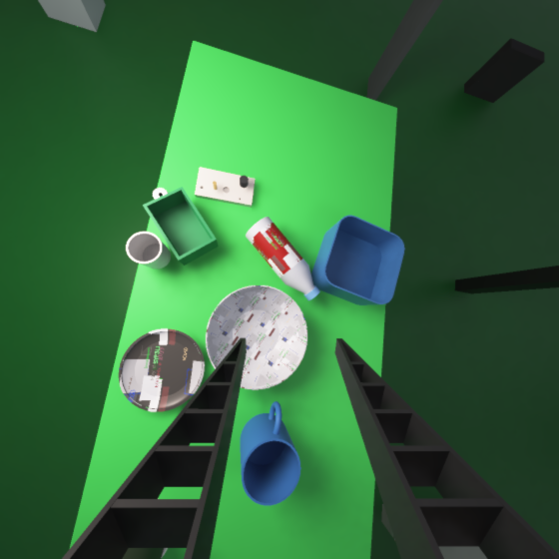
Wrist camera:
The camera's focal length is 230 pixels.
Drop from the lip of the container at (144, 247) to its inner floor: 5.6 centimetres
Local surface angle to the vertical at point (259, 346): 90 deg
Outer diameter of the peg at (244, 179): 1.7 centimetres
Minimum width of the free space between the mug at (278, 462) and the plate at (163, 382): 11.2 centimetres
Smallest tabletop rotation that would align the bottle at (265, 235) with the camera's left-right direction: 49 deg
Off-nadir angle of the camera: 14 deg
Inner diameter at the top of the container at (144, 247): 4.8 centimetres
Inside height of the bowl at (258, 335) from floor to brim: 4.8 centimetres
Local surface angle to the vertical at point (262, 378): 38 deg
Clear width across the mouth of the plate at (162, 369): 13.0 centimetres
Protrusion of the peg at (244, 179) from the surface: 1.8 centimetres
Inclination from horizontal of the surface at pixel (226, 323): 44 deg
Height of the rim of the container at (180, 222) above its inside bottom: 4.3 centimetres
